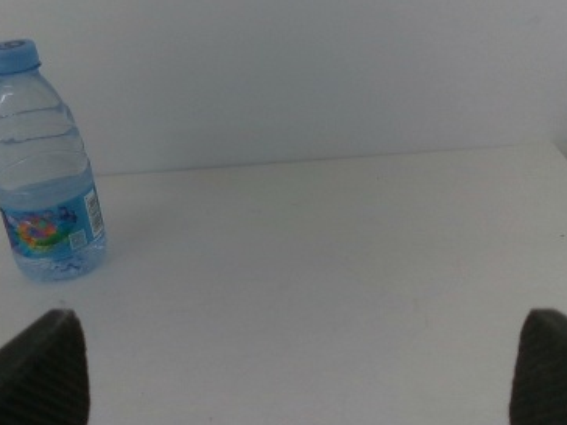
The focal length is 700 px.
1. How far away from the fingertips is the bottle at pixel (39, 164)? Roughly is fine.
39 centimetres
